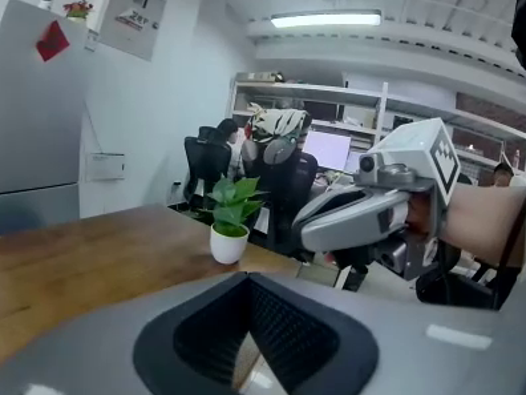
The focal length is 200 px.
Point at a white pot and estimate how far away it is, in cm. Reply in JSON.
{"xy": [226, 250], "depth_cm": 46.7}
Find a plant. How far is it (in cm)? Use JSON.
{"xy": [234, 205], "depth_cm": 46.9}
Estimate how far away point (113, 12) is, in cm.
104.7
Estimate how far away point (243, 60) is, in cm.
288.0
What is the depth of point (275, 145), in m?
0.983
